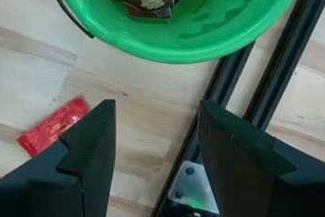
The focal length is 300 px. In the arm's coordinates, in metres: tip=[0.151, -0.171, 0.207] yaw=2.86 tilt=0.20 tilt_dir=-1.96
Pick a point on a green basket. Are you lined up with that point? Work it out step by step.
Green basket: pixel (119, 31)
Going straight down, the gripper lands at: (141, 50)
Gap right in the image ≈ -0.018 m
Gap up in the image ≈ 0.026 m
Image right, in the arm's axes = (cos(yaw), sin(yaw)) = (cos(2.86), sin(2.86)) = (-0.961, 0.278)
Image up, in the arm's axes = (-sin(yaw), cos(yaw)) = (-0.278, -0.961)
Move = gap right × image right + gap up × image up = -0.018 × (-0.961, 0.278) + 0.026 × (-0.278, -0.961) = (0.010, -0.030) m
Target = tip + move = (0.151, -0.171) + (0.010, -0.030) = (0.161, -0.201) m
Length of the move = √(0.010² + (-0.030)²) = 0.032 m
Lined up (within 0.02 m)? 0.032 ≥ 0.02, so no
